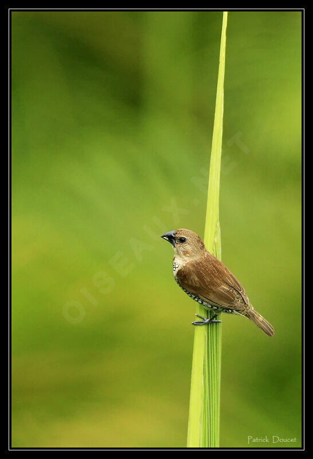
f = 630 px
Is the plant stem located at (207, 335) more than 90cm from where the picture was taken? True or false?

False

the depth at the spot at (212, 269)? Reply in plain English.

The scene depth at the spot at (212, 269) is 48.8cm.

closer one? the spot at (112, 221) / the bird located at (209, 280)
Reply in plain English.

Of the spot at (112, 221) and the bird located at (209, 280), the lower depth value goes to the bird located at (209, 280).

